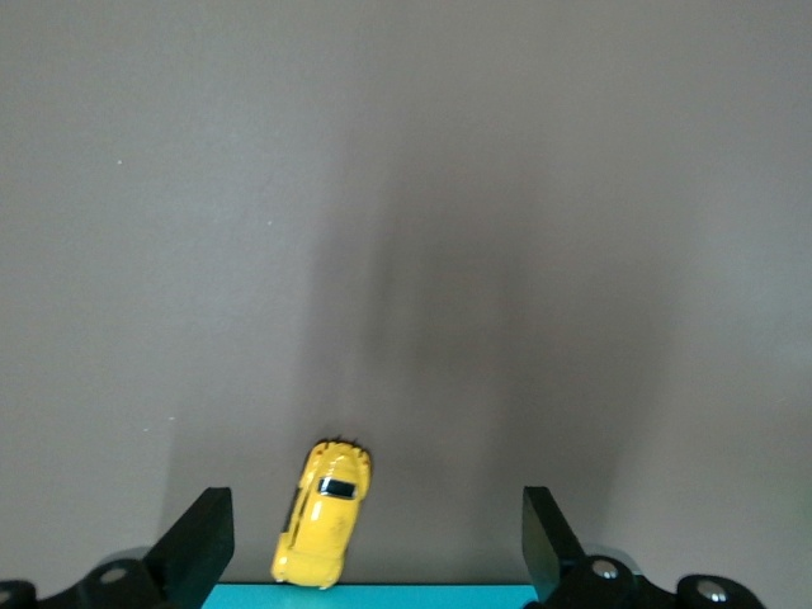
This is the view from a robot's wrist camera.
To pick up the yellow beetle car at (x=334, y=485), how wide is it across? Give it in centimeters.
4.6 centimeters.
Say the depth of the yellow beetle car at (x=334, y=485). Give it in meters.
0.326 meters.
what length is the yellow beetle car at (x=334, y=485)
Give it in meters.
0.106 meters.
